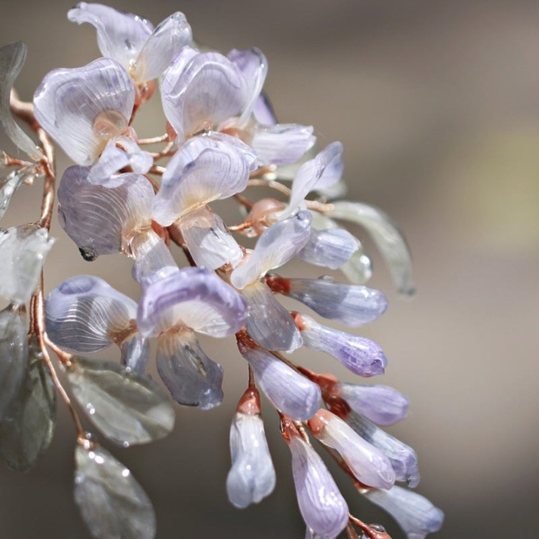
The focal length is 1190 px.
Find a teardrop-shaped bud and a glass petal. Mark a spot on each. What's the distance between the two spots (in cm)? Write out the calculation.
Teardrop-shaped bud: pixel (249, 454), depth ≈ 16.3 cm
Glass petal: pixel (192, 304), depth ≈ 15.4 cm
Difference in the image plane ≈ 2.2 cm
Depth difference = 16.3 − 15.4 = 0.9 cm
Total distance = √(difference in the image plane² + depth difference²) = √(2.2² + 0.9²) = 2.4 cm
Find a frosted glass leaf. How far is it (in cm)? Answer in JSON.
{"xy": [121, 401], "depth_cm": 16.0}
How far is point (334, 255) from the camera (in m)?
0.18
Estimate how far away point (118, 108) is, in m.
0.17
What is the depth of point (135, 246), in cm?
16.6
